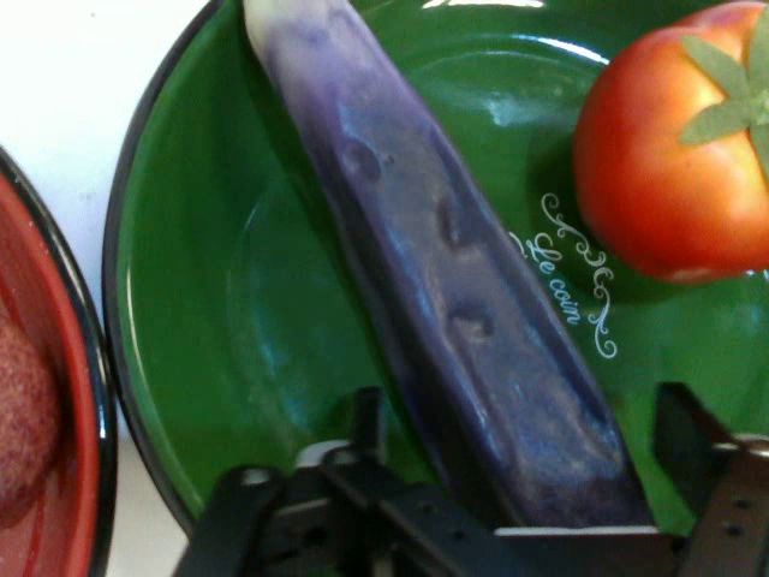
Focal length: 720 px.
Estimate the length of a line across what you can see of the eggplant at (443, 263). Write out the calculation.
Physical size ≈ 4.5 cm
Endpoints: (364, 301), (506, 234)
Apparent size = √((506 - 364)² + (301 - 234)²) = 157 px
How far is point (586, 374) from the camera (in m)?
0.184
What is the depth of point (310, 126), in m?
0.190
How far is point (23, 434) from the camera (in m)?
0.165
